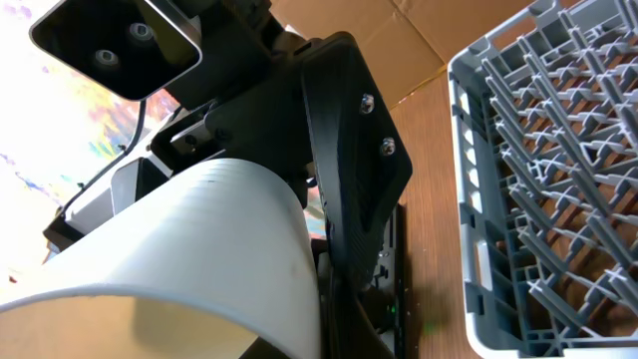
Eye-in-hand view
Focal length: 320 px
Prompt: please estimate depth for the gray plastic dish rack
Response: About 36 centimeters.

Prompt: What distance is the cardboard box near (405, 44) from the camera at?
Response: About 76 centimeters.

